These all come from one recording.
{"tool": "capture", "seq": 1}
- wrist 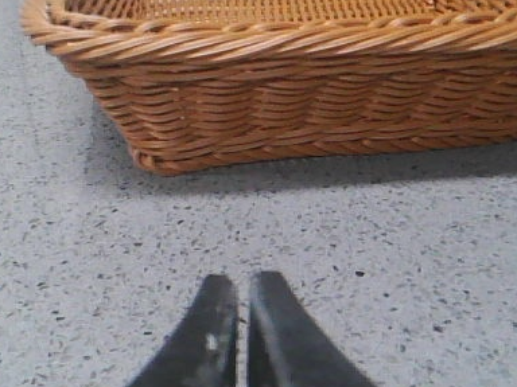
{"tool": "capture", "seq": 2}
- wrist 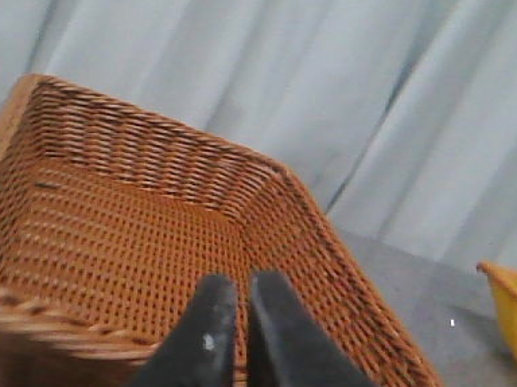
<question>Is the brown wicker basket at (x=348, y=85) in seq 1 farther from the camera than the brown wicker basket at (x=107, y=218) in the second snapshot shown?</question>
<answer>No.</answer>
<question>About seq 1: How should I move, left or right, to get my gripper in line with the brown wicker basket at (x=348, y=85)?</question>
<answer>Right.</answer>
